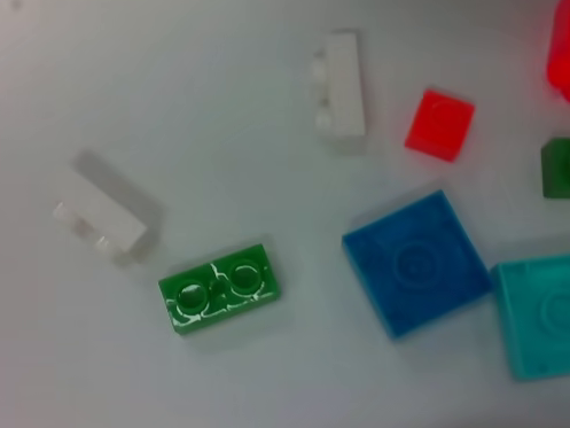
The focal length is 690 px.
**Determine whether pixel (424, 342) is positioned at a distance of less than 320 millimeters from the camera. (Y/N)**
Y

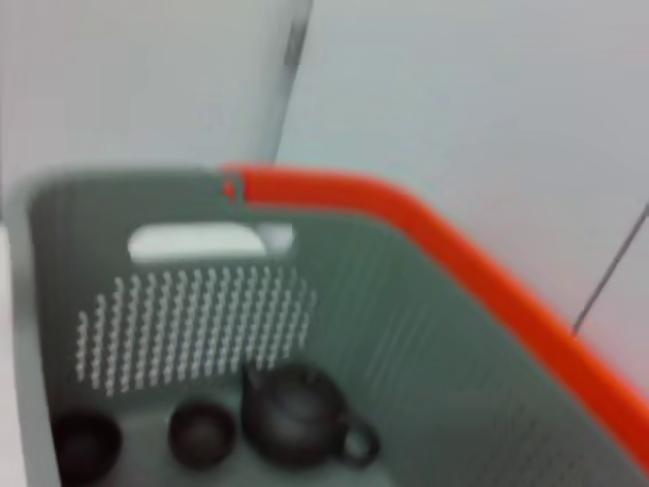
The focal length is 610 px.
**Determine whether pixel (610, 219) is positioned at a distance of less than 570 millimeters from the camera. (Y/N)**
Y

